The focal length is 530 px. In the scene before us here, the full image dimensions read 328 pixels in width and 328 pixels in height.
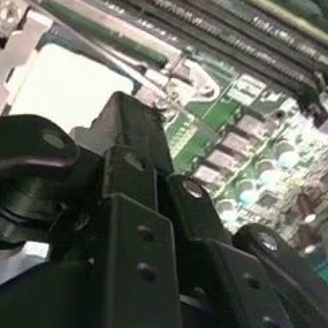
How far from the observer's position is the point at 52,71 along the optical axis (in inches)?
7.92

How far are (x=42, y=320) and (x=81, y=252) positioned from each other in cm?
2.2

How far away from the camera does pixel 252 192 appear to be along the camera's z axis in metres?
0.248

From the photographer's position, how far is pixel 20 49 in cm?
19.5

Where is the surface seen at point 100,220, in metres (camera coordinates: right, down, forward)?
(-0.012, 0.010, 0.095)

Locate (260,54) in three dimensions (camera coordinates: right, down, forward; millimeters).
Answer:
(36, -42, 208)

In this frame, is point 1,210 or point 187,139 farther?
point 187,139

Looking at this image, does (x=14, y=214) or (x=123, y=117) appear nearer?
(x=14, y=214)

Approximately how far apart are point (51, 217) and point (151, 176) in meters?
0.025

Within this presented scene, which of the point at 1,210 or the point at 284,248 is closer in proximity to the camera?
the point at 1,210

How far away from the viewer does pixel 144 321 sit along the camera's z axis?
72mm

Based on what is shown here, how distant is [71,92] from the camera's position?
208mm

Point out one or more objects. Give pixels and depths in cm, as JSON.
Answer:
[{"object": "cpu", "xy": [68, 79], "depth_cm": 20.4}]

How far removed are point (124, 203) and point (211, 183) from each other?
0.519 ft

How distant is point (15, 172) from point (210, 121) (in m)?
0.142

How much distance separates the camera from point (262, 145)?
9.42 inches

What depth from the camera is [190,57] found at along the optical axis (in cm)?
20.6

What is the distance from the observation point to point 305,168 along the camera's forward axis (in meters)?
0.248
